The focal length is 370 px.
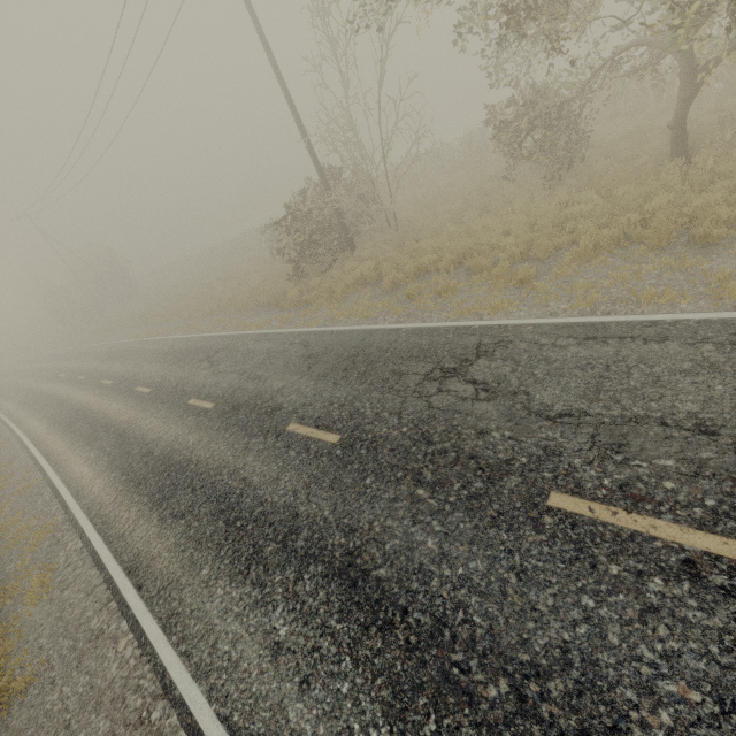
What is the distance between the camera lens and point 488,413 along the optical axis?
17.9ft

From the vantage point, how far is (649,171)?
9.50 meters

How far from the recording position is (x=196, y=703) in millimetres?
4133

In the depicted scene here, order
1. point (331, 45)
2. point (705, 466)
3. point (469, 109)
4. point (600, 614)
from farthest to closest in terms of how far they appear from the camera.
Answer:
point (469, 109), point (331, 45), point (705, 466), point (600, 614)

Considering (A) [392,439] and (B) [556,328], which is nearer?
(A) [392,439]

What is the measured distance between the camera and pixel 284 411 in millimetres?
8047

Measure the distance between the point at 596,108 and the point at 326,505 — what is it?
73.4 ft

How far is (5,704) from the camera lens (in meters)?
5.34

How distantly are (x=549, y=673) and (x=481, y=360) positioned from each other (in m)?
4.47

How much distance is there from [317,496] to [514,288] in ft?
20.8

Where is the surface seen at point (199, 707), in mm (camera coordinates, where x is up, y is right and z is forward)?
(-3766, -1867, 4078)

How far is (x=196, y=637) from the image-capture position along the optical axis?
4.75 metres

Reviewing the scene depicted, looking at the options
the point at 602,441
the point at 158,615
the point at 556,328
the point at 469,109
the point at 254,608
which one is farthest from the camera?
the point at 469,109

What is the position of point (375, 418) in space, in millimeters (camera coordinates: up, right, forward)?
(-885, 132, 6512)

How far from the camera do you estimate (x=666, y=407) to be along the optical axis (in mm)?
4352

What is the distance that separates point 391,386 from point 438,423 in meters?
1.56

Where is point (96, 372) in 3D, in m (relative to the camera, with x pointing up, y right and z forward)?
(-0.22, -14.68, 19.86)

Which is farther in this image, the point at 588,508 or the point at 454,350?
the point at 454,350

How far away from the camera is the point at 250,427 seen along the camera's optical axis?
814 cm

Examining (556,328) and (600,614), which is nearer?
(600,614)

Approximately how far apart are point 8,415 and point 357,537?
26.6 m

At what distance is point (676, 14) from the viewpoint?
19.9ft
